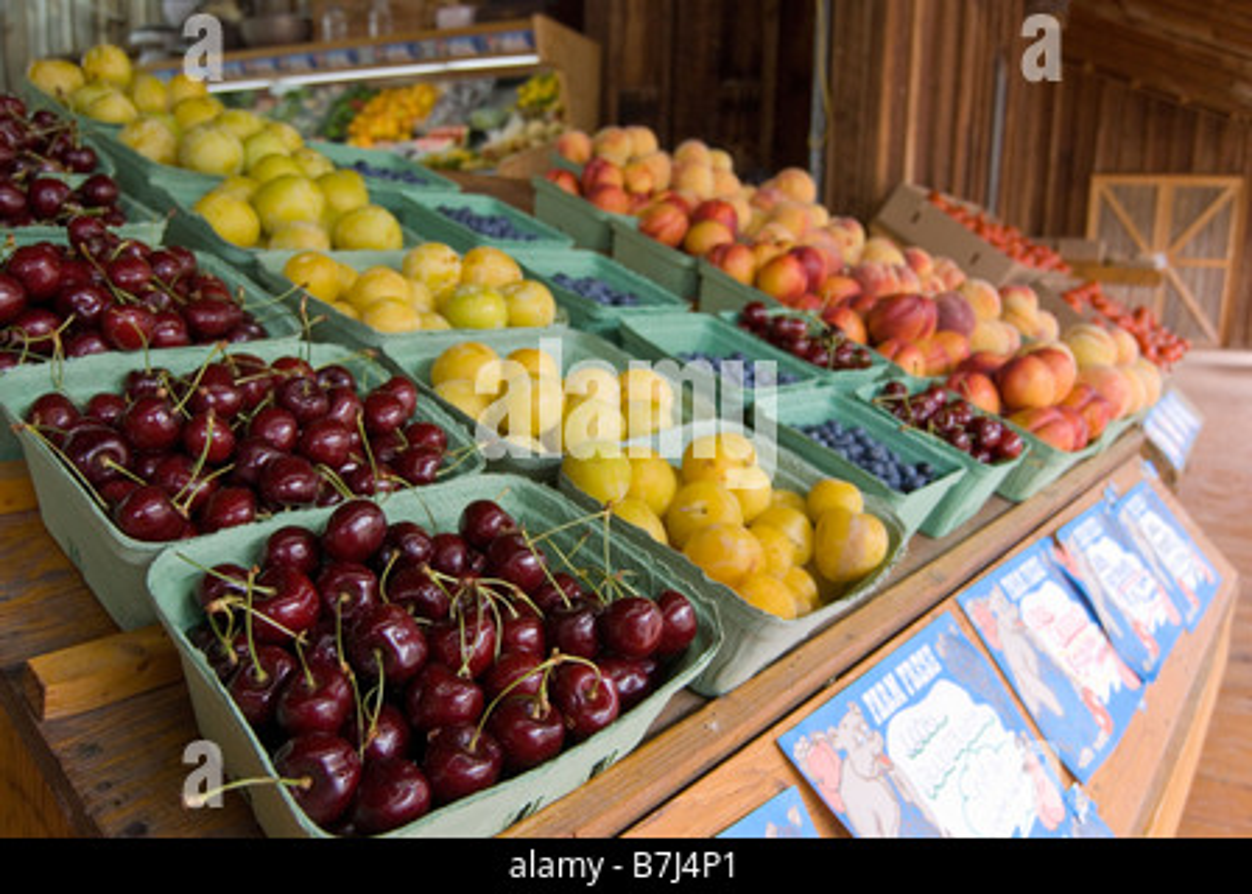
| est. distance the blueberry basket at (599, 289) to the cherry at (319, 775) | 0.556 m |
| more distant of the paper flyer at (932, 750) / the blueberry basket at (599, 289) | The blueberry basket |
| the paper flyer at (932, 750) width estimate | 0.123 m |
